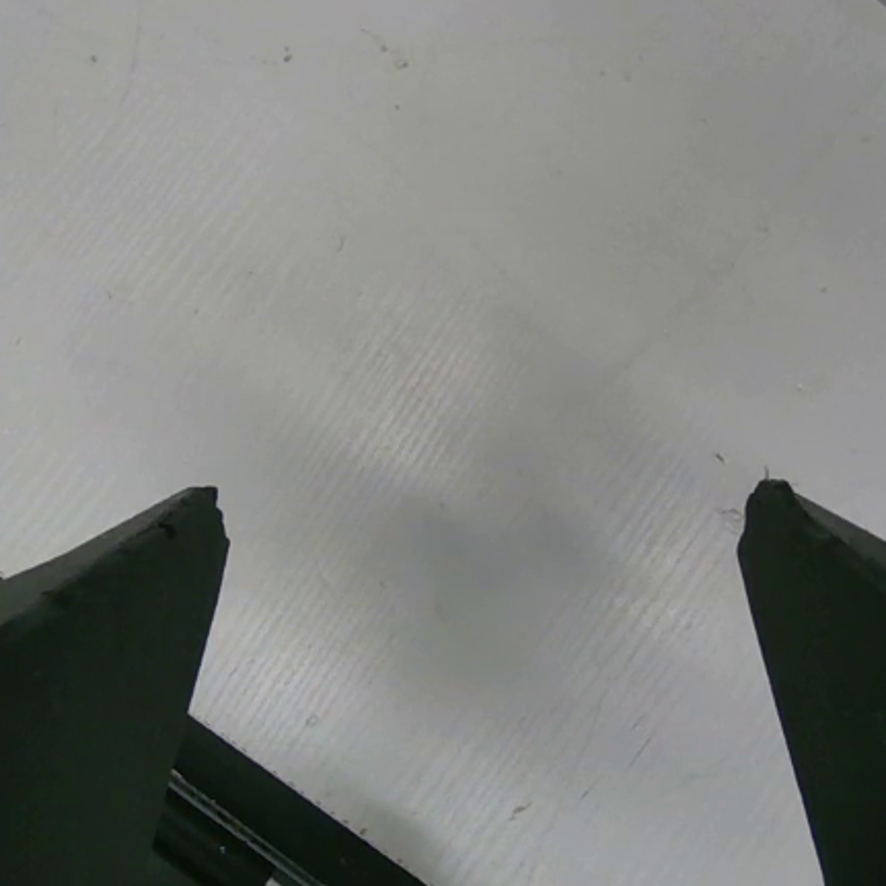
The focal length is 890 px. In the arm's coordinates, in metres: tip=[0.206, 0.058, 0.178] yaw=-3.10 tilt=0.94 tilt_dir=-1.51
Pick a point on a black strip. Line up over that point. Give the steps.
Black strip: at (241, 829)
Spot straight below the gripper: (496, 479)
Error right in the image ≈ -0.090 m
Error up in the image ≈ -0.124 m
Image right, in the arm's axes = (cos(yaw), sin(yaw)) = (cos(-3.10), sin(-3.10)) = (-0.999, -0.042)
Image up, in the arm's axes = (-sin(yaw), cos(yaw)) = (0.042, -0.999)
Move = error right · image right + error up · image up = -0.090 · (-0.999, -0.042) + (-0.124) · (0.042, -0.999) = (0.085, 0.128) m
Target = tip + move = (0.206, 0.058) + (0.085, 0.128) = (0.291, 0.186) m
Length of the move = √(0.085² + 0.128²) = 0.154 m
Already lined up (within 0.02 m)? 0.154 ≥ 0.02, so no
